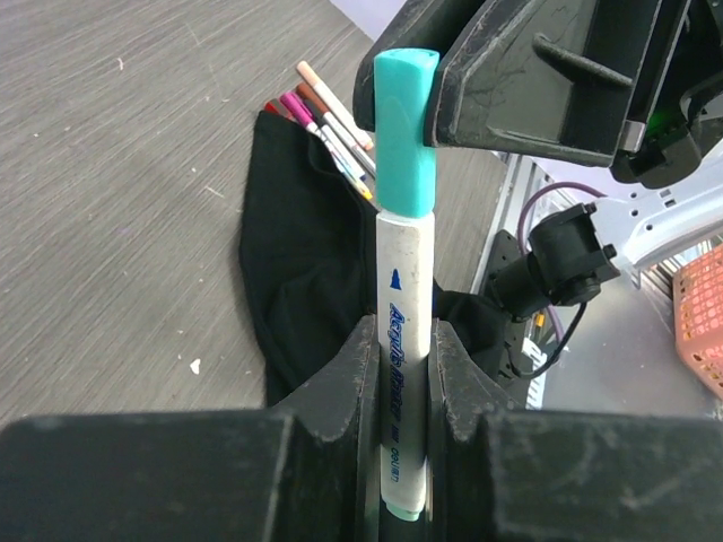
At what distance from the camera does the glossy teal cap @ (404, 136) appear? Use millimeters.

91

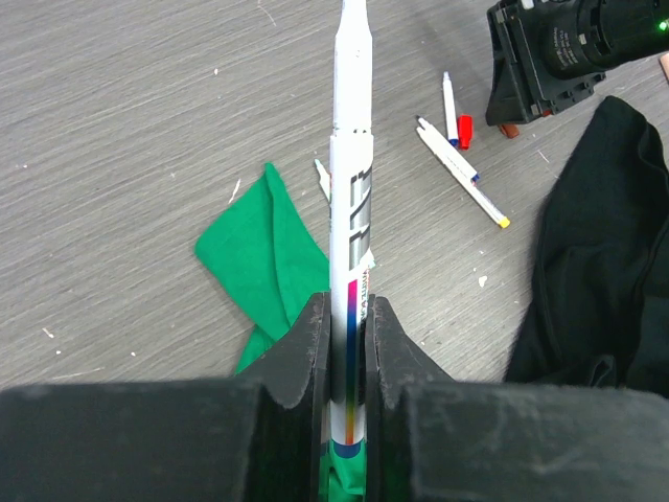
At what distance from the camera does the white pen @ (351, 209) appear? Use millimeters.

104

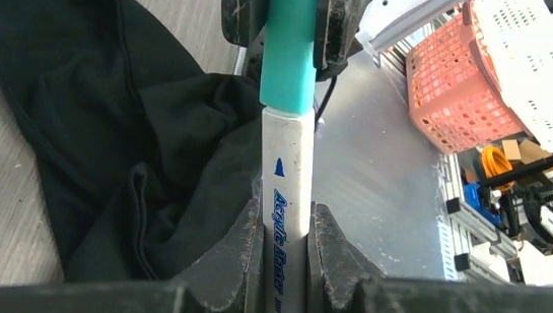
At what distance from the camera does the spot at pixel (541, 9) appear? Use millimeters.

743

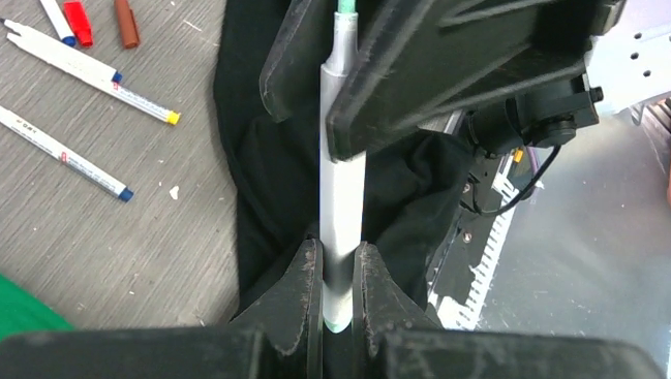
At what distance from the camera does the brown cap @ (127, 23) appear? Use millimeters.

363

